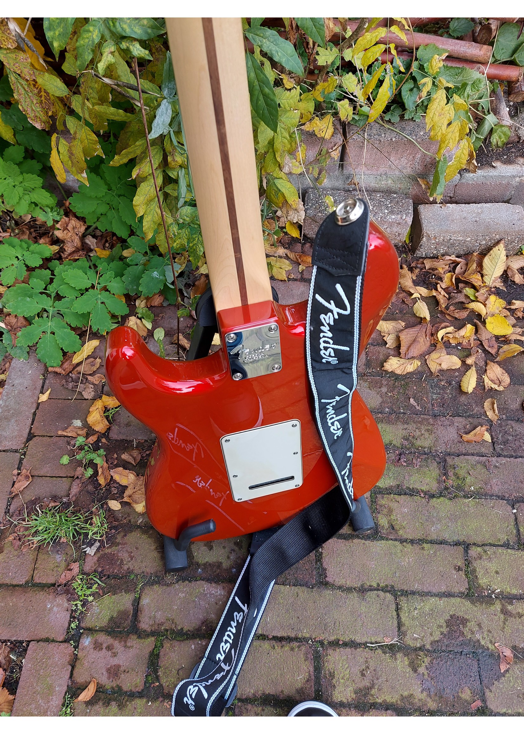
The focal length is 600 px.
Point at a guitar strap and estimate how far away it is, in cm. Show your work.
Pixel: (336, 439)
Edge pixels: (219, 714), (365, 208)
Size in pixels = √((365 − 219)² + (714 − 208)²) = 527 px
True size ≈ 69.9 cm
Distance from the camera = focal length × true size ÷ size in pixels = 600 × 69.9 ÷ 527 = 79.6 cm
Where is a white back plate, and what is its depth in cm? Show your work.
Pixel: (263, 460)
Edge pixels: (229, 480), (300, 439)
Size in pixels = √((300 − 229)² + (480 − 439)²) = 82 px
True size ≈ 10.9 cm
Distance from the camera = focal length × true size ÷ size in pixels = 600 × 10.9 ÷ 82 = 79.8 cm
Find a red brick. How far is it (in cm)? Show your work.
Pixel: (401, 679)
Edge pixels: (324, 674), (481, 685)
Size in pixels = √((481 − 324)² + (685 − 674)²) = 157 px
True size ≈ 22.1 cm
Distance from the camera = focal length × true size ÷ size in pixels = 600 × 22.1 ÷ 157 = 84.5 cm
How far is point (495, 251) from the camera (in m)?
1.25
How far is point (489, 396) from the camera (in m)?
1.10
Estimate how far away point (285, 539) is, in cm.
86.8
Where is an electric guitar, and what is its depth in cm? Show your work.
Pixel: (260, 356)
Edge pixels: (219, 18), (249, 532)
Size in pixels = √((249 − 219)² + (532 − 18)²) = 515 px
True size ≈ 60.9 cm
Distance from the camera = focal length × true size ÷ size in pixels = 600 × 60.9 ÷ 515 = 71.0 cm
